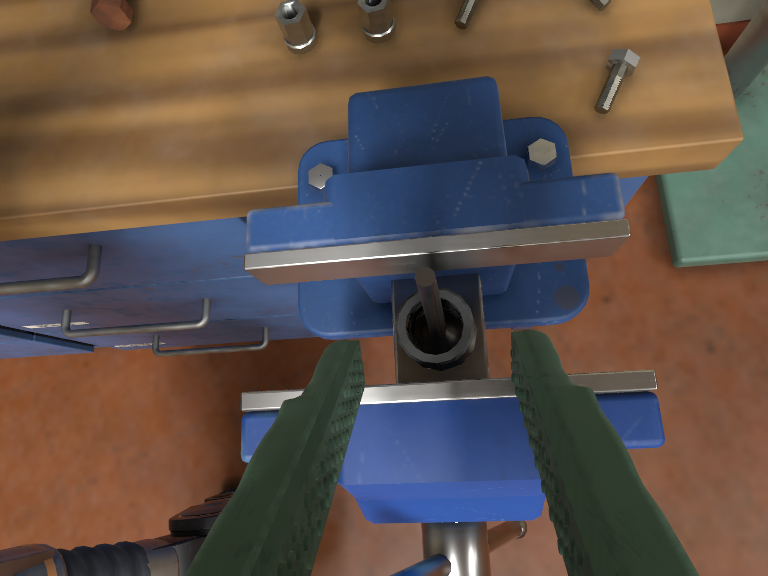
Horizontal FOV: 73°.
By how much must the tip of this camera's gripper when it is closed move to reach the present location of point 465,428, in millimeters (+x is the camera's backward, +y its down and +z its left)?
(-6, 24, -11)

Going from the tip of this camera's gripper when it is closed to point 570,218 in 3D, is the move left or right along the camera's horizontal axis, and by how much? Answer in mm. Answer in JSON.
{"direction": "right", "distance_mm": 50}

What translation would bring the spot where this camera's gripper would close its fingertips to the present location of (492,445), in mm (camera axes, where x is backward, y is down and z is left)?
(-4, 29, -19)

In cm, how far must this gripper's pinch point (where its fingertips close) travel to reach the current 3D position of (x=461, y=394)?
1.9

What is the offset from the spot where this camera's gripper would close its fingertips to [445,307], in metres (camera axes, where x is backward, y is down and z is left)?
(-0.060, -0.014, -0.010)

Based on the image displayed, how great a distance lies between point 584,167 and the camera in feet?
1.101

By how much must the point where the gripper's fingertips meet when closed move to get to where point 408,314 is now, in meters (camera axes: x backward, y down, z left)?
(-0.031, -0.013, 0.007)

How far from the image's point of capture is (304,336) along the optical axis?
1079 millimetres

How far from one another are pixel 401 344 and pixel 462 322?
0.027 meters

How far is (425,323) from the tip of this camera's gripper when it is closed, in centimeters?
7.1

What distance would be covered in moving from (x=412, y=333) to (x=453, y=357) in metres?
0.042

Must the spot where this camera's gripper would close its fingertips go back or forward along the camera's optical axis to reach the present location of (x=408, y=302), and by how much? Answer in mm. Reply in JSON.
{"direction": "forward", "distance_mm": 30}

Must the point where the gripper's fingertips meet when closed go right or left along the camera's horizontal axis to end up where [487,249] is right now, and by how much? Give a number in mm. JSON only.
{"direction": "right", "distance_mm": 21}

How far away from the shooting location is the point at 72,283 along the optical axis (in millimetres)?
502

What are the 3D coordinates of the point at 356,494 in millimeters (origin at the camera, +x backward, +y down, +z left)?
(-188, 75, 10)

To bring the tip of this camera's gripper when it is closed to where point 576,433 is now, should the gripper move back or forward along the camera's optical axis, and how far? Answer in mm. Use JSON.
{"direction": "back", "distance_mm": 62}

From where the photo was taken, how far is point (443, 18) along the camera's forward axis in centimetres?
36.1

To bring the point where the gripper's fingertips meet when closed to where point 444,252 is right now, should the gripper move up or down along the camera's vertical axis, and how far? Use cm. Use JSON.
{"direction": "up", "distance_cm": 3.6}

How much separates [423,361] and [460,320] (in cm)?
3.4

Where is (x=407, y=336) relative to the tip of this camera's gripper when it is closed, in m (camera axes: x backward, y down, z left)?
(-0.028, -0.005, 0.008)
